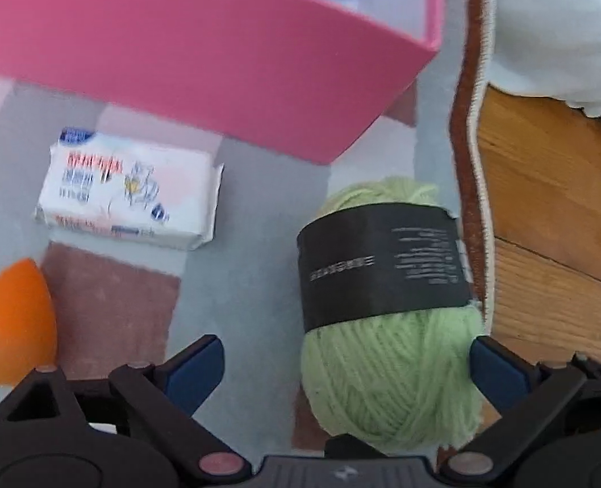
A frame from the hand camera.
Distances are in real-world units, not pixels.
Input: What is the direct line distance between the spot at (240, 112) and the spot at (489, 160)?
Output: Close to 0.20m.
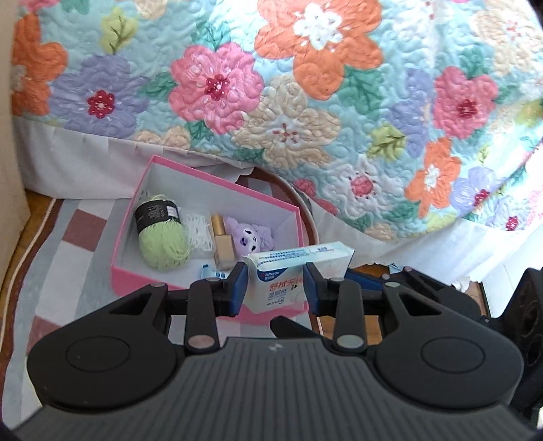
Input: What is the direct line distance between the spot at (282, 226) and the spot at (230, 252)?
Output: Close to 0.12m.
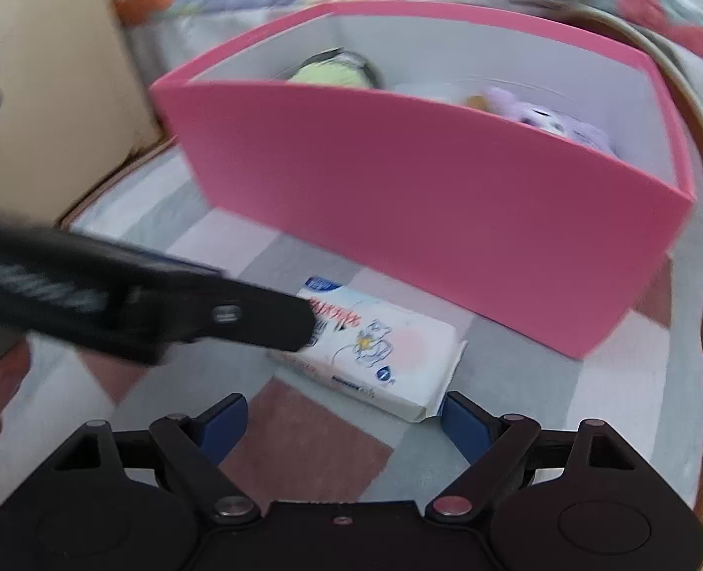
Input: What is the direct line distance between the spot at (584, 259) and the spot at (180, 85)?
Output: Close to 0.22m.
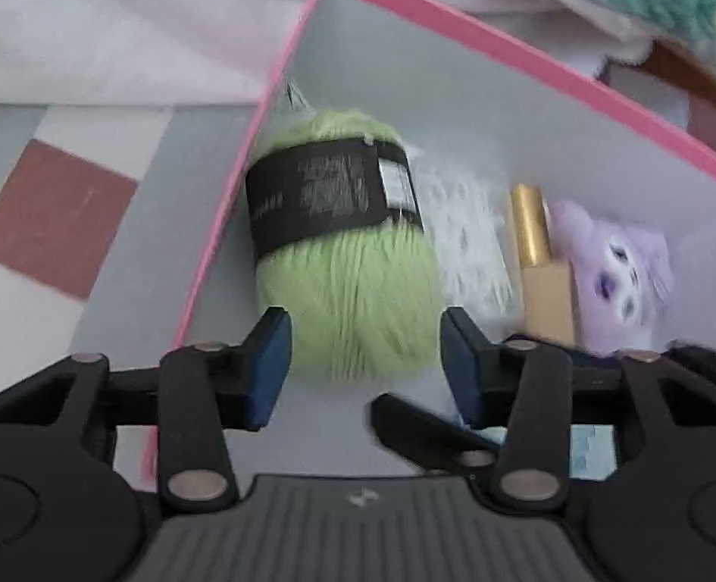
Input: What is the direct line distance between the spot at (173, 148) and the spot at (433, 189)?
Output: Close to 0.14m.
